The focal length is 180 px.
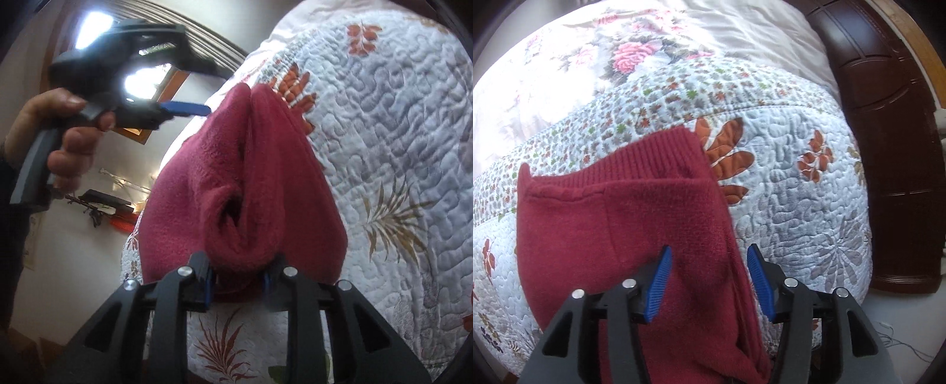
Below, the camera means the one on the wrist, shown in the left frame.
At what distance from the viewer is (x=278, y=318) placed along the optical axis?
146 mm

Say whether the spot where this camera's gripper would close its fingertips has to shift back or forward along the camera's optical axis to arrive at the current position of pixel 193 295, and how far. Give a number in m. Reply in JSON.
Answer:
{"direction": "back", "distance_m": 0.057}

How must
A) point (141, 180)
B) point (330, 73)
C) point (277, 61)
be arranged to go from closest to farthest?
point (330, 73) → point (277, 61) → point (141, 180)

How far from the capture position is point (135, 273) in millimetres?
472

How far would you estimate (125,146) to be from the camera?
2.176 meters

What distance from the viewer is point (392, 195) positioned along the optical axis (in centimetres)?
16.9

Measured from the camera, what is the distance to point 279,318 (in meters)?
0.145

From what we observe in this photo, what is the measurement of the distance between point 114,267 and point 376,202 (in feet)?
9.294

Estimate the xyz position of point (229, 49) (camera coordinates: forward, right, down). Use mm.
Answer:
(1250, -68, -1294)

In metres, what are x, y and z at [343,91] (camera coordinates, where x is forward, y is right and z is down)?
(0.199, 0.152, -0.147)

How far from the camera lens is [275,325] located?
144 millimetres

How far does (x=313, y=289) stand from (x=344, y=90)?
259mm

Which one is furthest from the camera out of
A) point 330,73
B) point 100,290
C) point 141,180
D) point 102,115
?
point 141,180

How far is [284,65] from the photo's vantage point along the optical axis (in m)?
0.277

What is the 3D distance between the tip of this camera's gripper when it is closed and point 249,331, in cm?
11.2

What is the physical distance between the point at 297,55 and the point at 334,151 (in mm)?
201

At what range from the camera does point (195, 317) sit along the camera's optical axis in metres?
0.197

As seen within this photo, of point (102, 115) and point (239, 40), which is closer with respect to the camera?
point (102, 115)

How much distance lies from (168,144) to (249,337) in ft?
8.173

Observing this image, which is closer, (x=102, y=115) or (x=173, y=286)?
(x=173, y=286)

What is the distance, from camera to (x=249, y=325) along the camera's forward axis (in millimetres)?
157

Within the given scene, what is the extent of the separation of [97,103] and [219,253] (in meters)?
0.137

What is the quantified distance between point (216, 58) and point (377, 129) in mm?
1661

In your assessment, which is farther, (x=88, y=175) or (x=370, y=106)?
(x=88, y=175)

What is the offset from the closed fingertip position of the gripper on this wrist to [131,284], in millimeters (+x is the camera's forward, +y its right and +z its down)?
(-61, -52, 7)

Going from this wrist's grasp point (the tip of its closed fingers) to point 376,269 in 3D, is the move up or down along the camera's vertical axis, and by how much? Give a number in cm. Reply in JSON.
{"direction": "down", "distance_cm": 5.9}

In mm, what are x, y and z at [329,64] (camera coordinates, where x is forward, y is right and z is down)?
(205, 145, -204)
